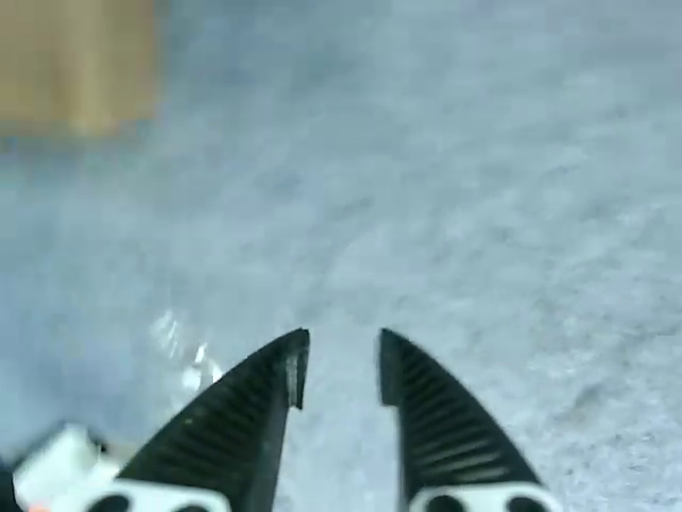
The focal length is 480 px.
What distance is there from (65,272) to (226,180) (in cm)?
8.6

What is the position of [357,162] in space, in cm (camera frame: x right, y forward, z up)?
(0.2, 16.8, 3.3)

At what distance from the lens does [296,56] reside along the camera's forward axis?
154mm

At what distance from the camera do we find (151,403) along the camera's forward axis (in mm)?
236

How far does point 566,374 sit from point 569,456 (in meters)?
0.051

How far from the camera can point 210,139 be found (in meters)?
0.169

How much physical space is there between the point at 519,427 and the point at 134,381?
0.598 ft

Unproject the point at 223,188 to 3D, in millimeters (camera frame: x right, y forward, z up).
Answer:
(-48, 177, 25)

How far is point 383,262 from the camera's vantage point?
0.187 meters

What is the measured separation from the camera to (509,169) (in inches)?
6.49

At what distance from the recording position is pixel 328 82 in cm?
15.7

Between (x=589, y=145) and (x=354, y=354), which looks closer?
(x=589, y=145)

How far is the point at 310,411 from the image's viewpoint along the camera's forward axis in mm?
231

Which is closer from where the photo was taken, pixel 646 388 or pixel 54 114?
pixel 54 114

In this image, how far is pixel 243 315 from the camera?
8.12 inches

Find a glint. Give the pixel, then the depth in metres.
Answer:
(192, 378), 0.228 metres

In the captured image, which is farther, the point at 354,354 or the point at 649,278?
the point at 354,354

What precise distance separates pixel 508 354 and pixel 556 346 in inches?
0.76
